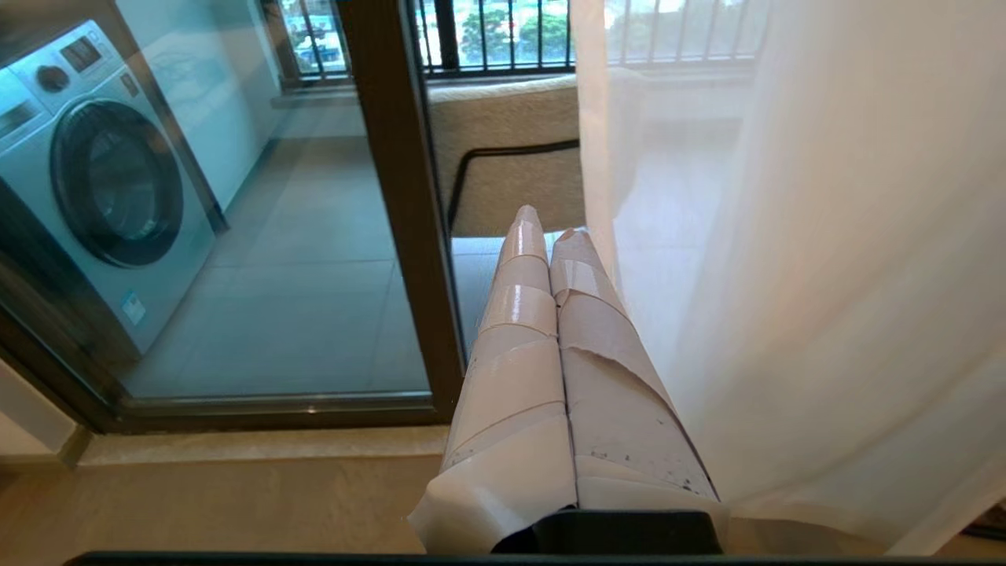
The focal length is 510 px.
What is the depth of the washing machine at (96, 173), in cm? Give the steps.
Actual size: about 49.8 cm
Edge pixels: (22, 57), (179, 301)
Apparent size = sqrt((179 - 22)^2 + (301 - 57)^2) = 290 px
Depth = focal length * actual size / apparent size = 510 * 49.8 / 290 = 87.6 cm
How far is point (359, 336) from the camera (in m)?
1.160
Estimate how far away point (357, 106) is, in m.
0.754
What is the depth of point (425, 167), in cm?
81.9
